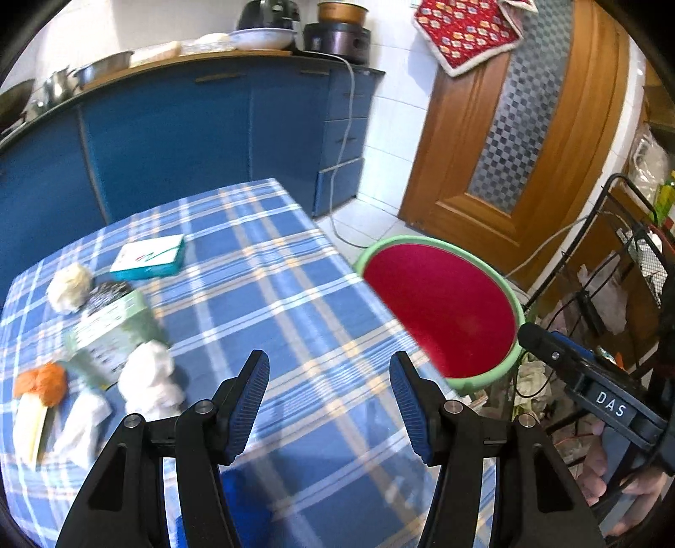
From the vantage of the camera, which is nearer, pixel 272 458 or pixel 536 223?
pixel 272 458

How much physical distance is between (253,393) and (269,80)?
82.2 centimetres

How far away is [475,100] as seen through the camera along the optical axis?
750 millimetres

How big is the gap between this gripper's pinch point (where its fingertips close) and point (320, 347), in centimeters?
8.3

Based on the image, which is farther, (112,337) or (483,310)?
(483,310)

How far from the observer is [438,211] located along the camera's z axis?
3.892 ft

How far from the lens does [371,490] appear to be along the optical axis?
13.8cm

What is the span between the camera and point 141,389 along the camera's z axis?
0.126 meters

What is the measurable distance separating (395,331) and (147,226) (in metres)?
0.353

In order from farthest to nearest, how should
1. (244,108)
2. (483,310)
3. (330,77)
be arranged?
(330,77), (244,108), (483,310)

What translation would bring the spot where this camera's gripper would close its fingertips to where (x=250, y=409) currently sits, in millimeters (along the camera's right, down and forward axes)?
(-32, 13, -40)

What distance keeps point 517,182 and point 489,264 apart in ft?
1.522

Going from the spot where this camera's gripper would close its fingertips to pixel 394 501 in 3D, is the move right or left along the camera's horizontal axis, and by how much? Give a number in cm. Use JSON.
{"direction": "right", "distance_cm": 4.4}

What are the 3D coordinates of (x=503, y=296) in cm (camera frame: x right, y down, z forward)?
(25.3, 1.3, 32.4)

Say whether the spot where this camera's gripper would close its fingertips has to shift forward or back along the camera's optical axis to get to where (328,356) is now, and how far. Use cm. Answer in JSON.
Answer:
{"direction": "forward", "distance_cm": 7.7}

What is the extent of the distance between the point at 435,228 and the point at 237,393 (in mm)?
1348

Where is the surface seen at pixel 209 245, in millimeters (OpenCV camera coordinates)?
(-146, -51, 282)

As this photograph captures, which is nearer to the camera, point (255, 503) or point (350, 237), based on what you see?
point (255, 503)

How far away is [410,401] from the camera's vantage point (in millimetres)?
87

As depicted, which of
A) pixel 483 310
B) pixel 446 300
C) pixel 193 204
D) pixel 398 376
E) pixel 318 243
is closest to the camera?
pixel 398 376

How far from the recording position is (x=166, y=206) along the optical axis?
1.092 ft

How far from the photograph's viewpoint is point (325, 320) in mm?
231

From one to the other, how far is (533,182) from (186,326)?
4.276 feet

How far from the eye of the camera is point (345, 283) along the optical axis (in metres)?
0.263

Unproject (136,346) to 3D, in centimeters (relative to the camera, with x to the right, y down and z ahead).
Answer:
(-15.5, 4.7, 16.0)

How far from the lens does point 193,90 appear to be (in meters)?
0.417

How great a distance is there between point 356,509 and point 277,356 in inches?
5.28
